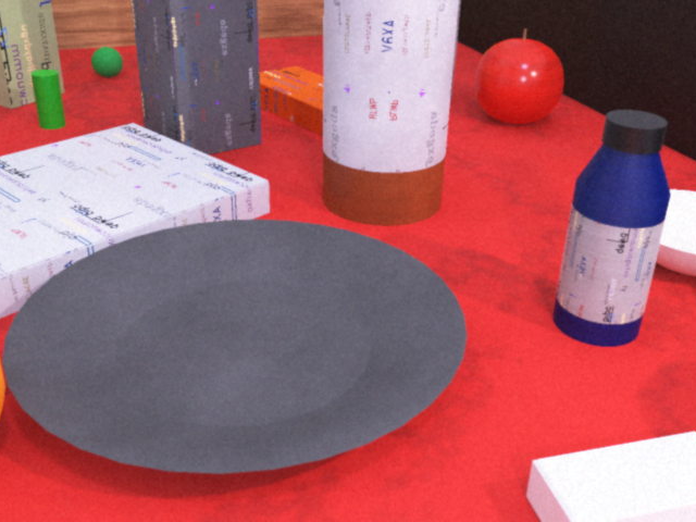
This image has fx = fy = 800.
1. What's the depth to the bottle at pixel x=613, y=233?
40.1 cm
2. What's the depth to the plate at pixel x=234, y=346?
42.0 cm
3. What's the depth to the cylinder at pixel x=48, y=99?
69.7 cm
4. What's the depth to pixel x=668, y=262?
48.9 cm
